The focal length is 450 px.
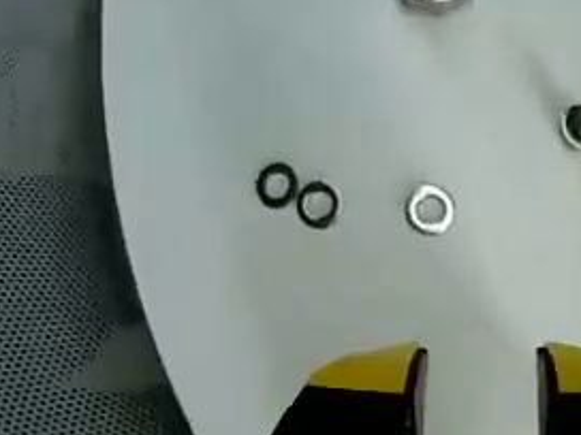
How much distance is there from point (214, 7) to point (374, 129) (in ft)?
0.38

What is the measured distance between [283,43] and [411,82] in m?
0.07

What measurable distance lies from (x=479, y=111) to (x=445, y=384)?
0.11 meters

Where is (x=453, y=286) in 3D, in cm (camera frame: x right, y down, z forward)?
(6.0, 2.7, 16.2)

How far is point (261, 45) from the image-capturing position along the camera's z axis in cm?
20.9

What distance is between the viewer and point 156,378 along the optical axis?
0.20 meters

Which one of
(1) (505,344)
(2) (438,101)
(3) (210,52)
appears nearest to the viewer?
(1) (505,344)

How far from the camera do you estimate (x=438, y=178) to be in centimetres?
17.1

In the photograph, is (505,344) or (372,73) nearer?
(505,344)

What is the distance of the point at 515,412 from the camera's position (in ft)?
0.48

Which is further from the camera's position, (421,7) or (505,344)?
(421,7)

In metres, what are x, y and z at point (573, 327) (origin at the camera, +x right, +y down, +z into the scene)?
(0.102, 0.046, 0.144)

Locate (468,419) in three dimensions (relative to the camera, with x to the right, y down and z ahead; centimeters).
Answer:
(6.1, 8.0, 15.3)

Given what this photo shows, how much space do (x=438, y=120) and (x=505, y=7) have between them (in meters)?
0.07

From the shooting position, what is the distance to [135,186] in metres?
0.22

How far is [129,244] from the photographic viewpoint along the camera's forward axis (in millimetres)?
213

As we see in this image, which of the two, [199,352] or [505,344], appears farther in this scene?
[199,352]

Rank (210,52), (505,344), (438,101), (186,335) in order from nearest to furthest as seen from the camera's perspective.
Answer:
(505,344)
(438,101)
(186,335)
(210,52)

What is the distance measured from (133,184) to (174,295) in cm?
5.8

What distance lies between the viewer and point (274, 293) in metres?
0.19

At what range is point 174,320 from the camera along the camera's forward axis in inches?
7.87

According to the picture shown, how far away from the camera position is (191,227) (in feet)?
0.67

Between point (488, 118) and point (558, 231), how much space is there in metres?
0.06
